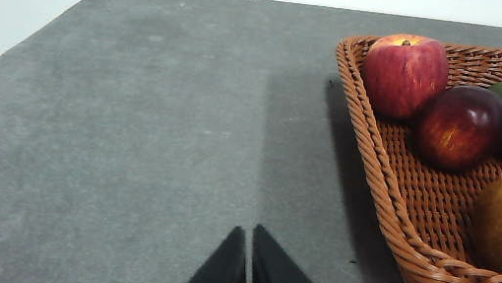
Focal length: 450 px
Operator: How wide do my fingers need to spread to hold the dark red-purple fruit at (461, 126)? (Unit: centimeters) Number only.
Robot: 6.8
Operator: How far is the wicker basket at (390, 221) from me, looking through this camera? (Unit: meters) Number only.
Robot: 0.216
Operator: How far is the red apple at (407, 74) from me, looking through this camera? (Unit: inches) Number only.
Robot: 14.1
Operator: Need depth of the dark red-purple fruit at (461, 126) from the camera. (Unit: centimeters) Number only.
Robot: 31.2
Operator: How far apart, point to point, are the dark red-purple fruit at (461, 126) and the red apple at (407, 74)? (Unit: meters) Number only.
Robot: 0.066
